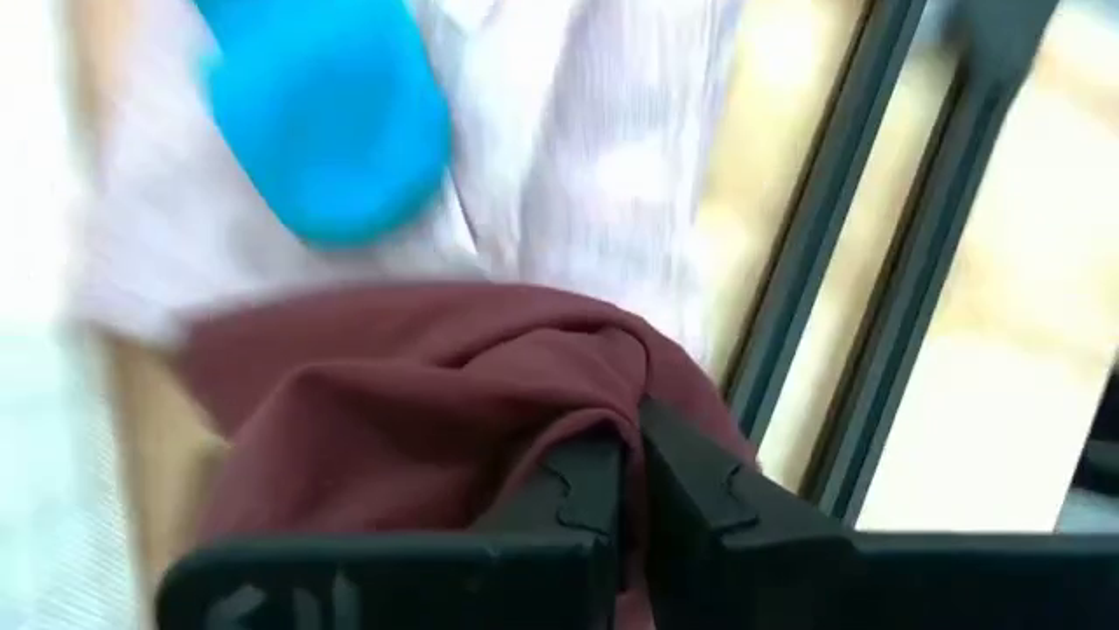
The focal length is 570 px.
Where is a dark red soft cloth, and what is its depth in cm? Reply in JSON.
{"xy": [390, 396], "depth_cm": 10.1}
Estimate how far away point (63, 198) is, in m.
0.223
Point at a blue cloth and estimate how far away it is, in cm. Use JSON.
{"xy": [327, 104], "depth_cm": 18.9}
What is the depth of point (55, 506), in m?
0.201
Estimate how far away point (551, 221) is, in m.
0.212
